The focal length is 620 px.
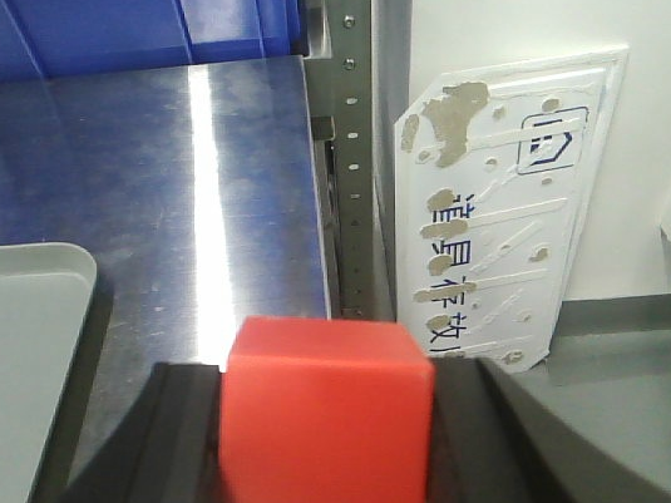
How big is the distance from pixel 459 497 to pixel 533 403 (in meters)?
0.019

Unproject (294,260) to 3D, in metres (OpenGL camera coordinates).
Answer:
(-0.024, -0.005, -0.364)

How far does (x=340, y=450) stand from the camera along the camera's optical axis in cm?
9.4

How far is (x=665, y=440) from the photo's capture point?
1078mm

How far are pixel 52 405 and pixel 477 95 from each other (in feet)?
2.151

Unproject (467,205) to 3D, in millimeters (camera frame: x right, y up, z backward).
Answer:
(193, 69, -915)

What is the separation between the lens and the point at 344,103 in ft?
2.243

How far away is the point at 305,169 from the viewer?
427 mm

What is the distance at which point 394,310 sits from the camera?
41.78 inches

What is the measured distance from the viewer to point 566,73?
0.808m

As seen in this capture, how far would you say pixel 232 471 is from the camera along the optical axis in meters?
0.093

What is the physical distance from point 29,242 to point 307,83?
27.7cm

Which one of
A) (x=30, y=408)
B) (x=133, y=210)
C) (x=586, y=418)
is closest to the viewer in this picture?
(x=30, y=408)

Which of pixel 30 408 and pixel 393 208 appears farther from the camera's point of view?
pixel 393 208

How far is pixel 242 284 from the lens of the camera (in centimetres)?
35.2

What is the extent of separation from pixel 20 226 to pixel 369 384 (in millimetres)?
372

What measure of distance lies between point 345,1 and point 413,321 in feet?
1.895

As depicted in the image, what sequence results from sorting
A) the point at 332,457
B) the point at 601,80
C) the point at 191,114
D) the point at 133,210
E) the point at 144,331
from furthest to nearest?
the point at 601,80 > the point at 191,114 > the point at 133,210 > the point at 144,331 > the point at 332,457

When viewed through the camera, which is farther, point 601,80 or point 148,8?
point 601,80

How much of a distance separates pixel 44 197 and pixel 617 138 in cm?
78.0

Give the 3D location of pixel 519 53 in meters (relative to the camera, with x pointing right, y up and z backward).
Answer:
(0.234, 0.253, -0.794)

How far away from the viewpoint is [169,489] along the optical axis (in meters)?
0.077

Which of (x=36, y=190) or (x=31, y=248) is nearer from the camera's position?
(x=31, y=248)
